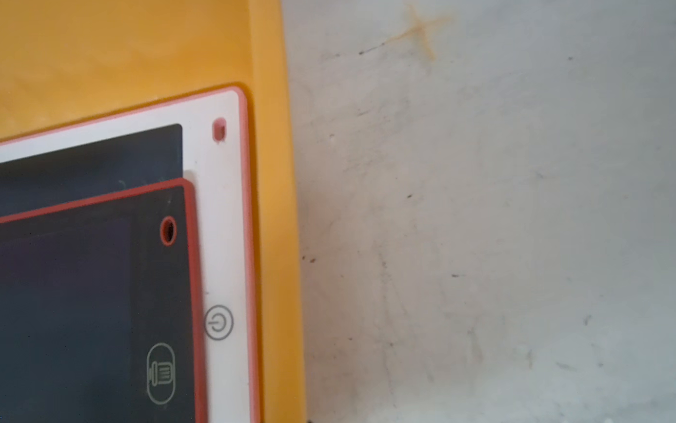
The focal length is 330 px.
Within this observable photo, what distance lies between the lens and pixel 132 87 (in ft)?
0.466

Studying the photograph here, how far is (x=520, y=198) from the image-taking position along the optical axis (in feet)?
0.484

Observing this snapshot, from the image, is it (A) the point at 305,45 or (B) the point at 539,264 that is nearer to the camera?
(B) the point at 539,264

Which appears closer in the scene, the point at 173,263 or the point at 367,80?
the point at 173,263

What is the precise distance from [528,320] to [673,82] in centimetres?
10.7

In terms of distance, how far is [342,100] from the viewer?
6.41 inches

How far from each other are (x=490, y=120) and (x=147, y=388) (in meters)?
0.181

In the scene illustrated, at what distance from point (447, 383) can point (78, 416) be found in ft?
0.505

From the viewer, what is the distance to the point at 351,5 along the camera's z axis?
177 millimetres

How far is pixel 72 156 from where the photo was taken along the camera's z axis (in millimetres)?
143

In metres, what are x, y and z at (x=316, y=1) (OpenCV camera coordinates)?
(-0.013, -0.099, 0.179)

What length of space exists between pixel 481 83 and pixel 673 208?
83 mm

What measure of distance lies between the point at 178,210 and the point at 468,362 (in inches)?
5.25

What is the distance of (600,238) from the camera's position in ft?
0.469

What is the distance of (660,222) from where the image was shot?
145 mm

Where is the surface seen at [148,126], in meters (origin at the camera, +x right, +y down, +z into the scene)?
(-0.090, -0.037, 0.147)

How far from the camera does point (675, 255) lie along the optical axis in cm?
14.2

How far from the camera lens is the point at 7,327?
12.5 centimetres

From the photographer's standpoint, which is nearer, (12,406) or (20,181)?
(12,406)

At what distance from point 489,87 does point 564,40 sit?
3.6cm

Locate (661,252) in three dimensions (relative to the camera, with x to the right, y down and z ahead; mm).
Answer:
(118, 16, 142)
